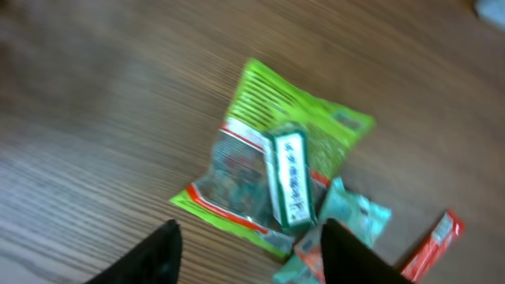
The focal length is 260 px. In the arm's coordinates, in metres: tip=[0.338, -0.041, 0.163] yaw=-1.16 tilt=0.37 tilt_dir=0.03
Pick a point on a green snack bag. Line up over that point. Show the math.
Green snack bag: at (225, 197)
Spot straight below the gripper: (229, 162)
Gap right in the image ≈ -0.004 m
Gap up in the image ≈ -0.033 m
Image right, in the arm's axes = (cos(yaw), sin(yaw)) = (cos(-1.16), sin(-1.16)) = (0.399, -0.917)
Image up, in the arm's axes = (-sin(yaw), cos(yaw)) = (0.917, 0.399)
Move = gap right × image right + gap up × image up = -0.004 × (0.399, -0.917) + (-0.033) × (0.917, 0.399) = (-0.032, -0.009) m
Goal = tip + move = (0.338, -0.041) + (-0.032, -0.009) = (0.306, -0.050) m
Length of the move = √((-0.032)² + (-0.009)²) = 0.033 m
Lined up before the move (within 0.02 m)? 0.033 ≥ 0.02, so no
